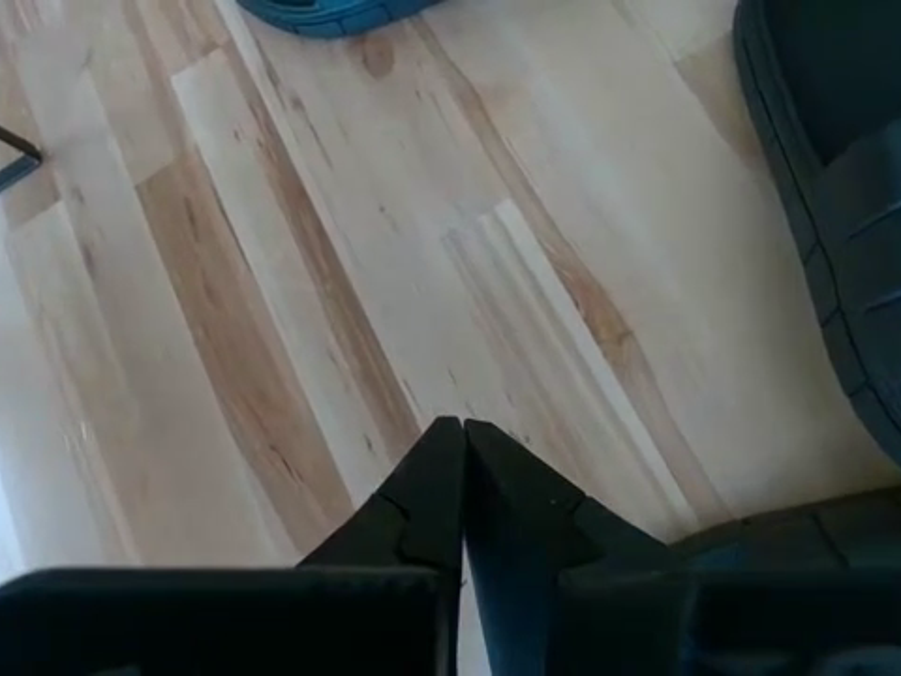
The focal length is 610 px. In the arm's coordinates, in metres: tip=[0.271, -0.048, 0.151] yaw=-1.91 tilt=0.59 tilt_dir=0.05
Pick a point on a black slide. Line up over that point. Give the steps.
Black slide: at (898, 245)
Where the gripper would land: (534, 457)
Offset right in the image ≈ 0.112 m
Offset up in the image ≈ 0.059 m
Image right, in the arm's axes = (cos(yaw), sin(yaw)) = (cos(-1.91), sin(-1.91)) = (-0.333, -0.943)
Image up, in the arm's axes = (-sin(yaw), cos(yaw)) = (0.943, -0.333)
Move = offset right × image right + offset up × image up = 0.112 × (-0.333, -0.943) + 0.059 × (0.943, -0.333) = (0.018, -0.125) m
Target = tip + move = (0.271, -0.048) + (0.018, -0.125) = (0.289, -0.173) m
Distance to move = √(0.018² + (-0.125)²) = 0.126 m
Lined up to begin with (within 0.02 m)? 0.126 ≥ 0.02, so no
